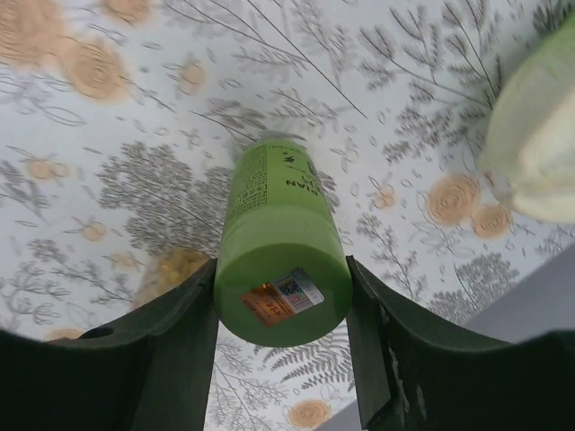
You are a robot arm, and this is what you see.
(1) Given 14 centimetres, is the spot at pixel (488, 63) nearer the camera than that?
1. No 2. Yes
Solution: 1. No
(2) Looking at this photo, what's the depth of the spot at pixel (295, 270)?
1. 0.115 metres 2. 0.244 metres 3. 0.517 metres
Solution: 1. 0.115 metres
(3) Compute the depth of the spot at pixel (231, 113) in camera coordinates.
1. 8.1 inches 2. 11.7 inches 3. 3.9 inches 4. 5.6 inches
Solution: 1. 8.1 inches
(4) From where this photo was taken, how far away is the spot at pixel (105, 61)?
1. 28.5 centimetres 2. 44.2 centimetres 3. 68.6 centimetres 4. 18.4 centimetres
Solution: 4. 18.4 centimetres
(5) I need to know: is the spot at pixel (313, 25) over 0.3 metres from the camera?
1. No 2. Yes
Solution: 1. No
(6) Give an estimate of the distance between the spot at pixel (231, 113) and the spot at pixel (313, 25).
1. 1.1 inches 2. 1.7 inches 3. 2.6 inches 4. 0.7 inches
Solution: 3. 2.6 inches
